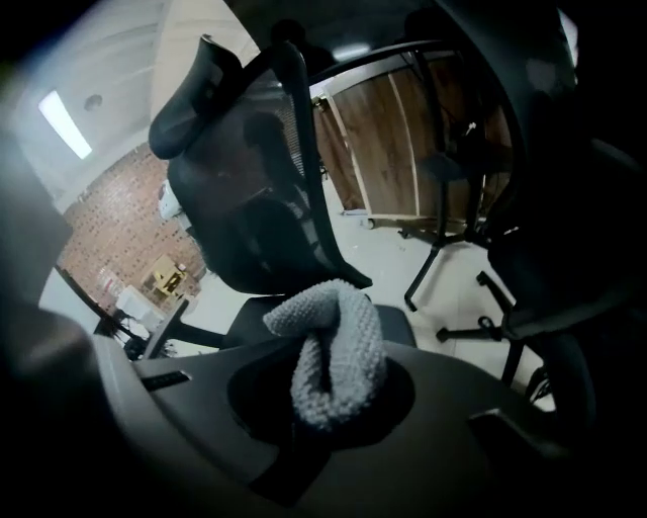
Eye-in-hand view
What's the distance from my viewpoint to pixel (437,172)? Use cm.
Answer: around 38.5 cm
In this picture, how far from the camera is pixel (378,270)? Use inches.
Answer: around 39.7 in
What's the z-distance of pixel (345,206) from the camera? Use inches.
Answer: around 53.6 in
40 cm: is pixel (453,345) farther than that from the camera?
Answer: yes
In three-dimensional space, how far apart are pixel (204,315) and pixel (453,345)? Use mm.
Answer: around 2234 mm
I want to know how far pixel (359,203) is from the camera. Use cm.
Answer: around 123.3 cm
